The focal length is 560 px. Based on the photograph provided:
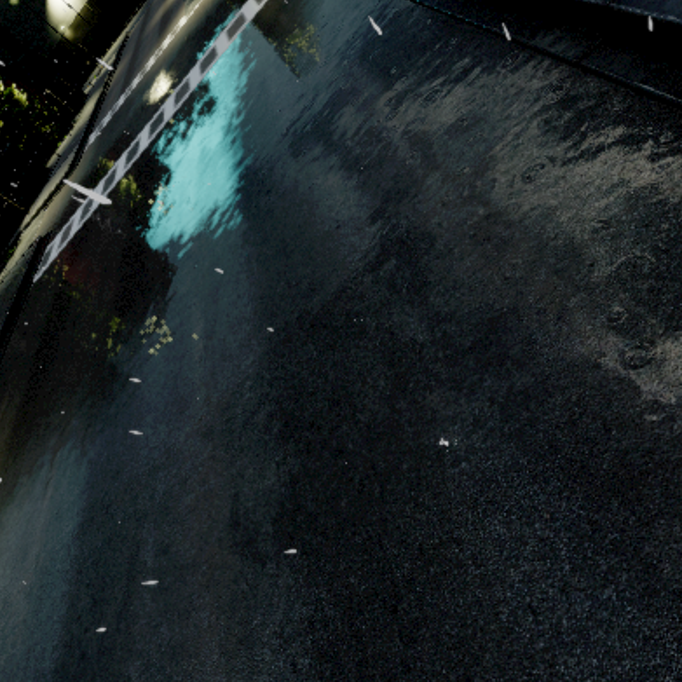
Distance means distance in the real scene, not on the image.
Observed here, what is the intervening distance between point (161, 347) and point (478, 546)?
6.54 metres

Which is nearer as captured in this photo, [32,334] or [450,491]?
[450,491]

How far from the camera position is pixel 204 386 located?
701cm

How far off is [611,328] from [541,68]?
10.8 ft

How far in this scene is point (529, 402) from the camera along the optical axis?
146 inches

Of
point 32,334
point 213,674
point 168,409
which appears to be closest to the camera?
point 213,674

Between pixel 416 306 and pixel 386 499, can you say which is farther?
pixel 416 306

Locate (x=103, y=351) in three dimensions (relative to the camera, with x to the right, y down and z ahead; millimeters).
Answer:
(-4568, 222, 10638)

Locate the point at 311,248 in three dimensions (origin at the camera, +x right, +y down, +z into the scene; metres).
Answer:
(-0.38, -1.13, 6.99)

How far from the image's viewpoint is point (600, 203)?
4.21 m

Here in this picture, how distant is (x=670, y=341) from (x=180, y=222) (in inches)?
396

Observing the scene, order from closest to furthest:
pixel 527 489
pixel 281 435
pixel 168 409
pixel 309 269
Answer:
pixel 527 489 < pixel 281 435 < pixel 309 269 < pixel 168 409

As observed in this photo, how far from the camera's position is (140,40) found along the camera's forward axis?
153 feet

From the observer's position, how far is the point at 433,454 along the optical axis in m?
4.02

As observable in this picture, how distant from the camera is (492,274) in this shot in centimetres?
458

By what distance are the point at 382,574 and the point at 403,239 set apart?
328 centimetres

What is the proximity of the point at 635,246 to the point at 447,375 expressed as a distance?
5.08ft

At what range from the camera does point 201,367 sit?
7.37 metres

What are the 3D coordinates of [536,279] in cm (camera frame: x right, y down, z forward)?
(146, -45, 424)

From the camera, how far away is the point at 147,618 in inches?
209

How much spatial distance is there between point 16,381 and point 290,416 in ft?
39.7

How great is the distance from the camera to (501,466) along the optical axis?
3596mm

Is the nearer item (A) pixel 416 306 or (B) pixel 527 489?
(B) pixel 527 489
